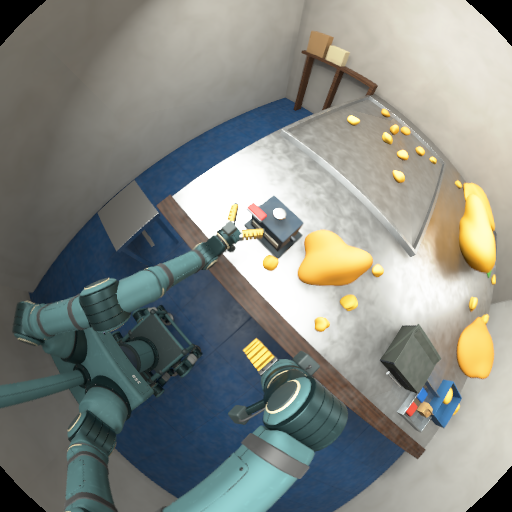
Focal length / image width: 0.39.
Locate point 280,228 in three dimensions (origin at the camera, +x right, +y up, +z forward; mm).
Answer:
(82, 92, 661)

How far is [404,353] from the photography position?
22.95 inches

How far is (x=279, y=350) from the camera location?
4.470 feet

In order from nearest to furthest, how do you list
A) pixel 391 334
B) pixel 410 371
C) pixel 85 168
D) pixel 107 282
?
pixel 107 282 → pixel 410 371 → pixel 391 334 → pixel 85 168

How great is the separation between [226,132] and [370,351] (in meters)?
2.338

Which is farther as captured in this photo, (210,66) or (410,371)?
(210,66)

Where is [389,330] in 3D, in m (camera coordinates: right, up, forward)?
(0.594, -0.331, 0.705)

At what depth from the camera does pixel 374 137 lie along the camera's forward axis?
1.048 meters

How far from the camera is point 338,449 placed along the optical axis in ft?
3.583

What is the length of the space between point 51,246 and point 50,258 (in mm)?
178

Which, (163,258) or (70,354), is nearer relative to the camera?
(70,354)

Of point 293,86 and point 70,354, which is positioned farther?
point 293,86

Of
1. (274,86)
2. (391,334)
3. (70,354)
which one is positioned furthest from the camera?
(274,86)

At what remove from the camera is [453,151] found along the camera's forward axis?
1074 mm

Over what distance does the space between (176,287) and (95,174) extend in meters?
1.287

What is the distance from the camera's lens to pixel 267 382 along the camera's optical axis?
0.765 feet

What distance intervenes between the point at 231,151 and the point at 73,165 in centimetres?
152.8

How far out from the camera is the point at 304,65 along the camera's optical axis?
148.3 cm

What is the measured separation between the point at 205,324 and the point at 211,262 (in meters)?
0.970

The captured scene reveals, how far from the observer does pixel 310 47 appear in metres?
1.240

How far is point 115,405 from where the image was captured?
13.49 inches

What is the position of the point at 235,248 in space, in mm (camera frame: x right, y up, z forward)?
(-72, 26, 700)

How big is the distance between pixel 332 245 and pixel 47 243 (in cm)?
240.8
